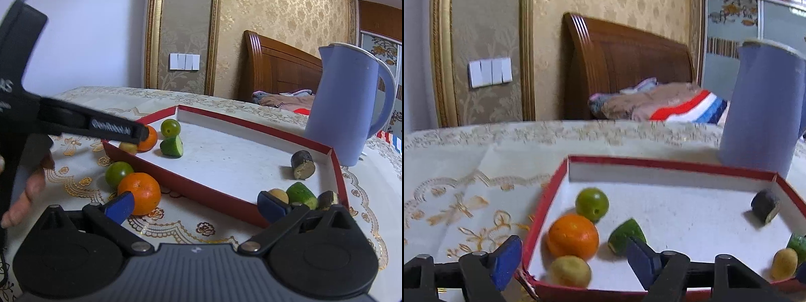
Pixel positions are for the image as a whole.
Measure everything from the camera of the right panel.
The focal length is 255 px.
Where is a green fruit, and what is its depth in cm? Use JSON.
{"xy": [591, 204], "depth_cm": 24.7}
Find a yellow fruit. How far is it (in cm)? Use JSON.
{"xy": [571, 270], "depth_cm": 17.2}
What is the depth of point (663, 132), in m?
0.527
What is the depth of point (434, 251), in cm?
21.3
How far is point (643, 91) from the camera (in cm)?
133.4
